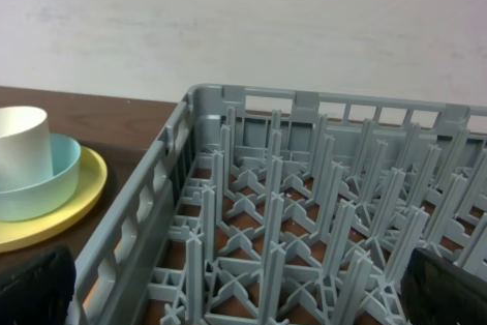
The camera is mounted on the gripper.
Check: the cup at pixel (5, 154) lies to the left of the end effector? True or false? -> true
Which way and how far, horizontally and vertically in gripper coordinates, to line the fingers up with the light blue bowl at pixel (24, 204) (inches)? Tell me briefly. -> Move 8.0 inches left and 4.1 inches down.
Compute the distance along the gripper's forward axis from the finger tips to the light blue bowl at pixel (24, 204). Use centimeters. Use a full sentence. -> The along-axis distance from the fingertips to the light blue bowl at pixel (24, 204) works out to 19.4 centimeters.
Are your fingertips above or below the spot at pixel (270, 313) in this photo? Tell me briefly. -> The fingertips appear above the spot at pixel (270, 313) in the photo.
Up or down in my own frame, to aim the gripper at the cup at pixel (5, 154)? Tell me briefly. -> Move down.
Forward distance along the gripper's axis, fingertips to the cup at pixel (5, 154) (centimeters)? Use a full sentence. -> Only counting the approach direction, the cup at pixel (5, 154) is forward of the fingertip plane by 20.7 centimeters.
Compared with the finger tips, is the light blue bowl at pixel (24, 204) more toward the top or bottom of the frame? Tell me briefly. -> The light blue bowl at pixel (24, 204) is nearer the top of the frame than the finger tips.
